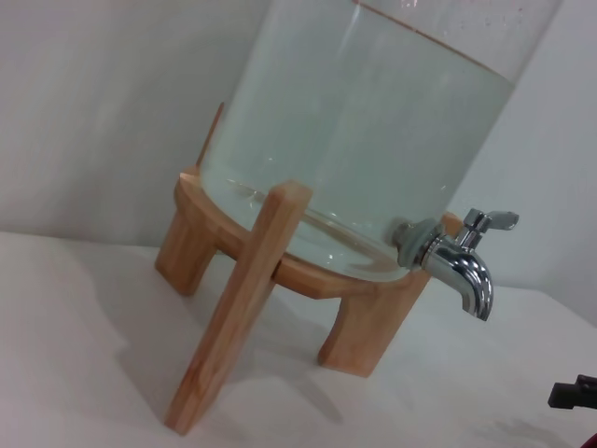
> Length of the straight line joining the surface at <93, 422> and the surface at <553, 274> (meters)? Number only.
0.742
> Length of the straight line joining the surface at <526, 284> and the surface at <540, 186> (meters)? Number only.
0.173
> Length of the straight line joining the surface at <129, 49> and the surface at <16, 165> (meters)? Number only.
0.105
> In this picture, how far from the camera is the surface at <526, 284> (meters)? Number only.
0.809
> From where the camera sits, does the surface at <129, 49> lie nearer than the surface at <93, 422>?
no
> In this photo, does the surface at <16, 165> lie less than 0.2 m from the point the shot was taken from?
no
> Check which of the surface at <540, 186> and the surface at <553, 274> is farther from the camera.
surface at <553, 274>
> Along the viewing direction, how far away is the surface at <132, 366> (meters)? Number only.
0.309
